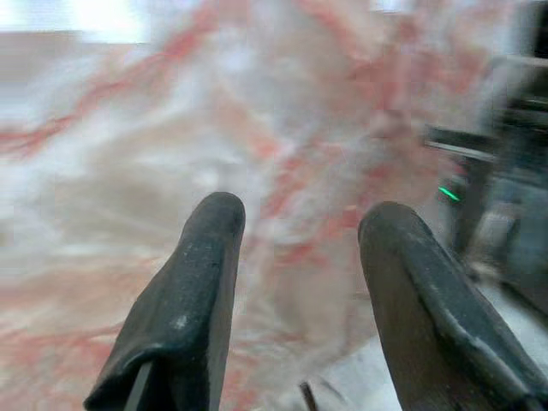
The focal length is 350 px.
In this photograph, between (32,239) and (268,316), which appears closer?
(32,239)

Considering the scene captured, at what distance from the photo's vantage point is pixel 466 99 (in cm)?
45.4

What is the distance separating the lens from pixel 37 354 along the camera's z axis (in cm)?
31.1

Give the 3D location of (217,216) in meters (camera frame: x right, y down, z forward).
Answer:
(-0.015, 0.002, 0.088)

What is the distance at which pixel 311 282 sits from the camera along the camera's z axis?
19.30 inches

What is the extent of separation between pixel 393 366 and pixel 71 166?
0.795 feet

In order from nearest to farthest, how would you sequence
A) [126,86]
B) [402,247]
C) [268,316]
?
[402,247], [126,86], [268,316]

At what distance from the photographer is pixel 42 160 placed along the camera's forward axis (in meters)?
0.227

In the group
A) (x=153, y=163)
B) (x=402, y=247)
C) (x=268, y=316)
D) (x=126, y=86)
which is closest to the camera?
(x=402, y=247)

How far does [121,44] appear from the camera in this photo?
215 mm

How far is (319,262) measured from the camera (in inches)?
18.64

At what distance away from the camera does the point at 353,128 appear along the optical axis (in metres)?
0.367

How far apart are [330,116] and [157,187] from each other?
17.9 centimetres

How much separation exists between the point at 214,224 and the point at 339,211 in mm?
366

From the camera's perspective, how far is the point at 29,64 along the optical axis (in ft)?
0.645

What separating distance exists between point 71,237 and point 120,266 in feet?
0.175

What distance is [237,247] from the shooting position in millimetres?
90

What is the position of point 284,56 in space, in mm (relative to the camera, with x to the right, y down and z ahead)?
(7, -122, 280)

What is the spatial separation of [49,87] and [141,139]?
0.064 metres

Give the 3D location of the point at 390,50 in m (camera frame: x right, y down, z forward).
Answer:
(0.112, -0.153, 0.337)

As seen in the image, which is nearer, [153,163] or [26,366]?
[153,163]

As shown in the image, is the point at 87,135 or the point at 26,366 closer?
the point at 87,135

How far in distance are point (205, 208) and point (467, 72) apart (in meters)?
0.452
